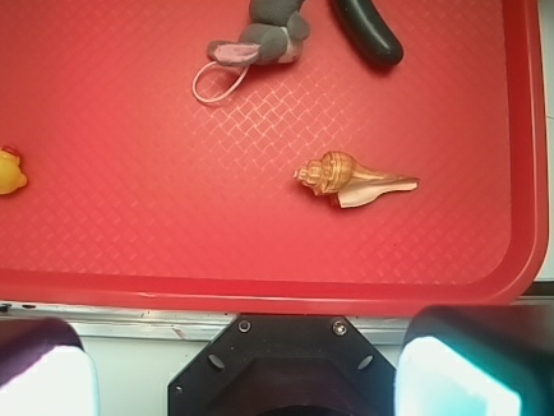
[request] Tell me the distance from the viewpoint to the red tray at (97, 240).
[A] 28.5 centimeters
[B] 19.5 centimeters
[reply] A
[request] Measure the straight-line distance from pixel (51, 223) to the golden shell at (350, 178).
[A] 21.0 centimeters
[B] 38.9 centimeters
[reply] A
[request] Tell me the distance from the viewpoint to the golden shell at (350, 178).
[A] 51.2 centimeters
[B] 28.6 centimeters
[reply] B
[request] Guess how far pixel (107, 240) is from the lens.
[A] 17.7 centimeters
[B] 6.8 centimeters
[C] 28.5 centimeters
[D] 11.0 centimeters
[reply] C
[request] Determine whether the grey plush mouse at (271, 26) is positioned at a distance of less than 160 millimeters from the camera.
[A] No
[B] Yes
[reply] A
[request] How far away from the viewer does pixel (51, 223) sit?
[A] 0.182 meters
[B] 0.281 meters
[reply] B
